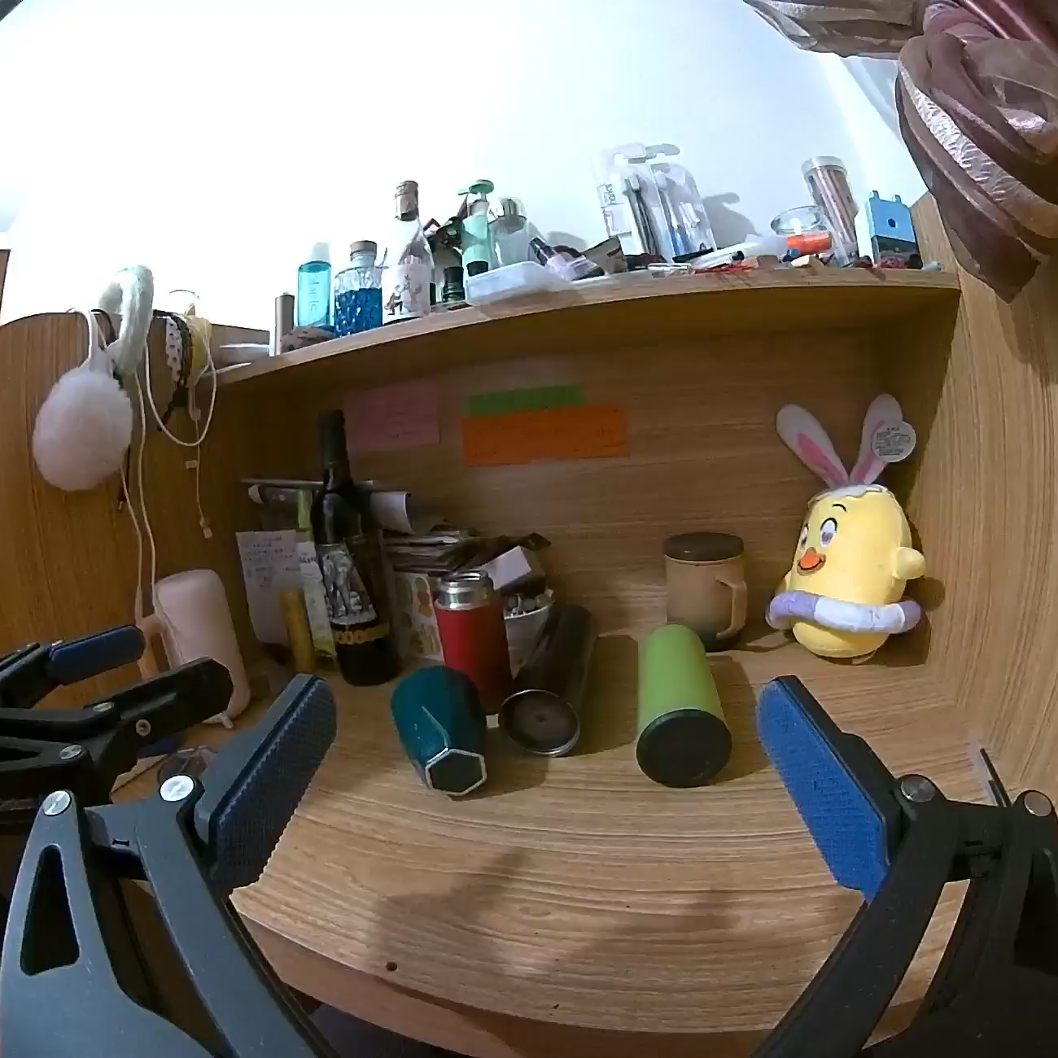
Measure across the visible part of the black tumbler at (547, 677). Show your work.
True span ≈ 5.5 cm
Edge pixels: (518, 673), (585, 683)
Span in pixels = √((585 − 518)² + (683 − 673)²) = 68 px
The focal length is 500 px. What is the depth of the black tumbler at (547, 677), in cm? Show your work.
Distance from the camera = focal length × true span ÷ span in pixels = 500 × 5.5 ÷ 68 = 40.4 cm
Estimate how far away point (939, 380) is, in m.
0.338
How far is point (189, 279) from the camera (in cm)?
71.9
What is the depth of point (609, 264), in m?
0.336
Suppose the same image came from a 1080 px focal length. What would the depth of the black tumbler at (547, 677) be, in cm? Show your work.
Distance from the camera = focal length × true span ÷ span in pixels = 1080 × 5.5 ÷ 68 = 87.4 cm
